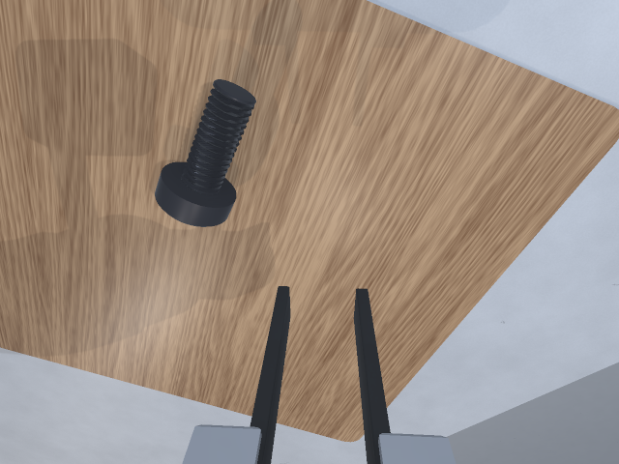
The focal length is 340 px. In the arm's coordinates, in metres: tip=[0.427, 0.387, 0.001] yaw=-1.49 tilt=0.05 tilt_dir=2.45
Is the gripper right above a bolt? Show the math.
Bolt: at (208, 160)
Where the gripper would land: (329, 197)
Offset right in the picture ~ -0.056 m
Offset up in the picture ~ 0.030 m
Picture right, in the arm's axes = (cos(yaw), sin(yaw)) = (cos(-1.49), sin(-1.49)) = (0.081, -0.997)
Picture up, in the arm's axes = (-sin(yaw), cos(yaw)) = (0.997, 0.081)
Move = offset right * picture right + offset up * picture up = -0.056 * (0.081, -0.997) + 0.030 * (0.997, 0.081) = (0.025, 0.058) m
New position = tip + move = (0.427, 0.387) + (0.025, 0.058) = (0.452, 0.445) m
Distance to move = sqrt(0.025**2 + 0.058**2) = 0.063 m
Lined up (within 0.02 m)? 0.063 >= 0.02, so no
